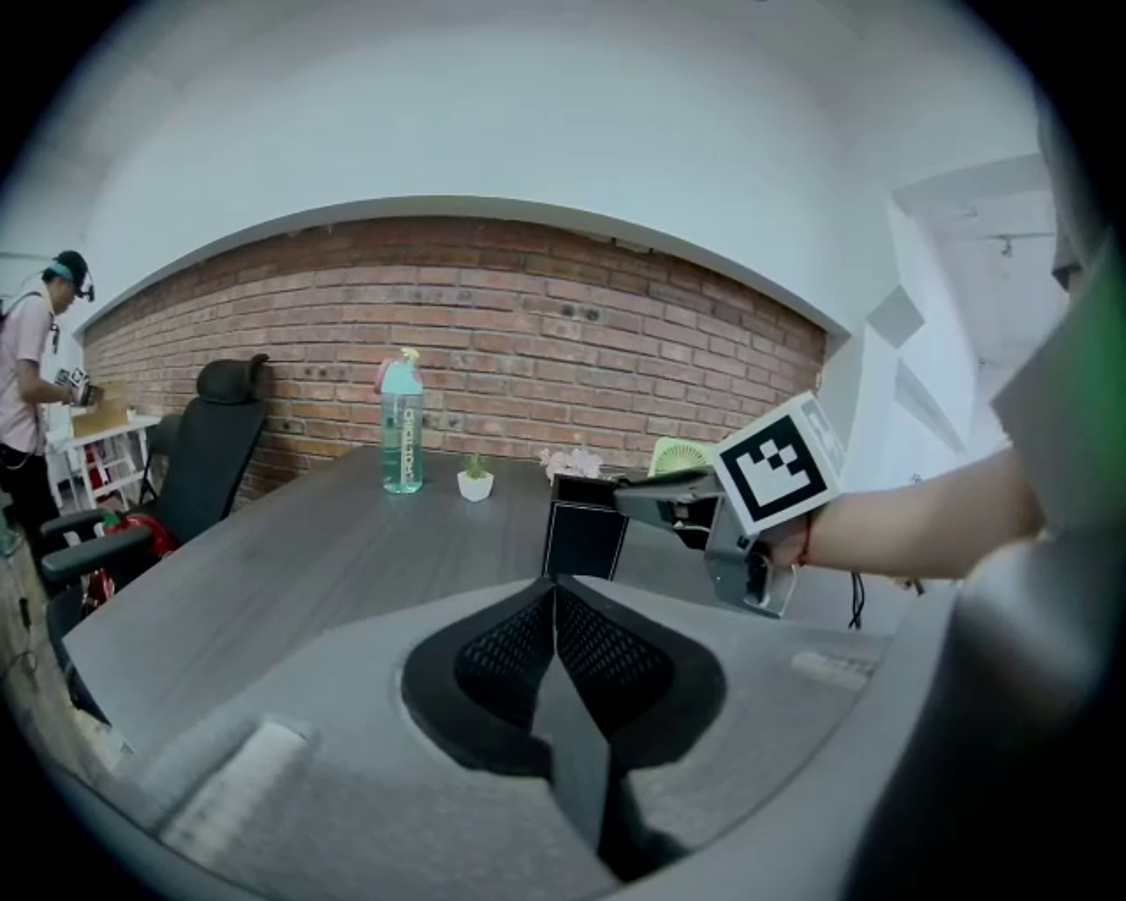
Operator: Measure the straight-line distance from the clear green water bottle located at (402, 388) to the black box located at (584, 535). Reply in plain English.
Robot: Somewhere around 40.2 cm.
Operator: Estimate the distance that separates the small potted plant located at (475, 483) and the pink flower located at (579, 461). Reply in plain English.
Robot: Somewhere around 21.8 cm.
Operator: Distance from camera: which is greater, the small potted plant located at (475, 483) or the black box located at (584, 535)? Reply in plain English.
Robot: I think the small potted plant.
